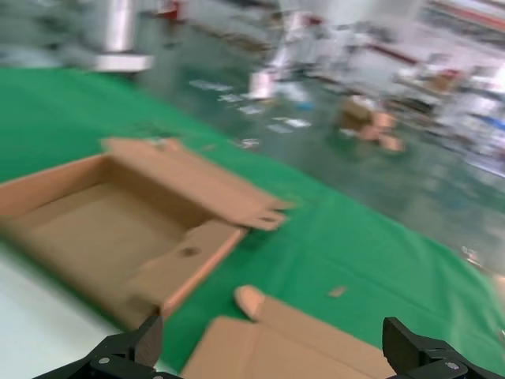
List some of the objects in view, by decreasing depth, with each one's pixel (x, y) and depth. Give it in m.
1. small cardboard scrap: [392, 144], 4.316 m
2. small cardboard scrap: [370, 133], 4.035 m
3. brown cardboard box: [355, 116], 4.014 m
4. small cardboard scrap: [337, 292], 0.473 m
5. open cardboard box: [134, 227], 0.441 m
6. flattened brown cardboard: [280, 340], 0.354 m

